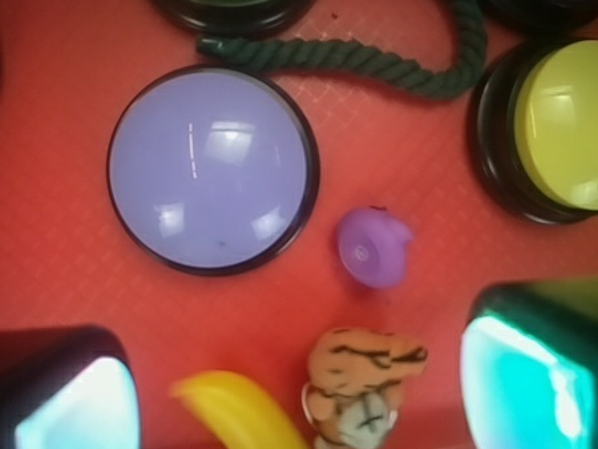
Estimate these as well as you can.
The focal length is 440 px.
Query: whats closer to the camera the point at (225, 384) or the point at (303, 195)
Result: the point at (303, 195)
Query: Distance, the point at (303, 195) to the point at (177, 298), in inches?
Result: approx. 3.0 inches
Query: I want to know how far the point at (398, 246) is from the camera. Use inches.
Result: approx. 6.7 inches
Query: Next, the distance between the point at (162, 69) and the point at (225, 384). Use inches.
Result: approx. 5.4 inches
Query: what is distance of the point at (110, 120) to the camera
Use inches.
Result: approx. 7.2 inches
